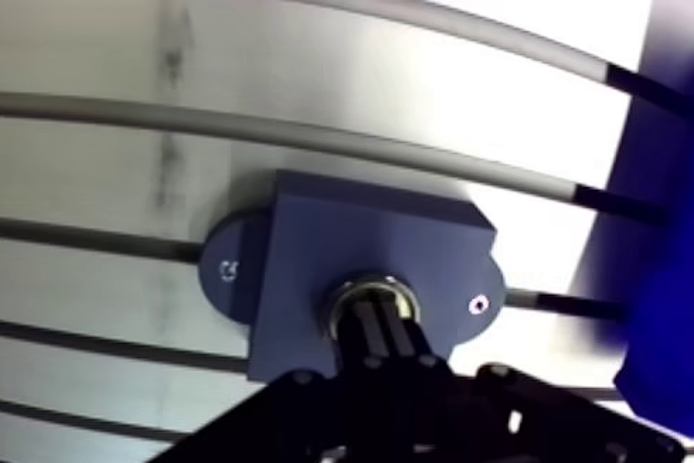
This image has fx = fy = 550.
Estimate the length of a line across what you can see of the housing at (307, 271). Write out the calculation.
Actual size ~ 10.4 cm
Endpoints: (201, 287), (493, 244)
Apparent size = sqrt((493 - 201)**2 + (287 - 244)**2) = 295 px
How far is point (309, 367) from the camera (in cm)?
19.5
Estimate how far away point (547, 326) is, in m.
0.221
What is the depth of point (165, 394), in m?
0.235
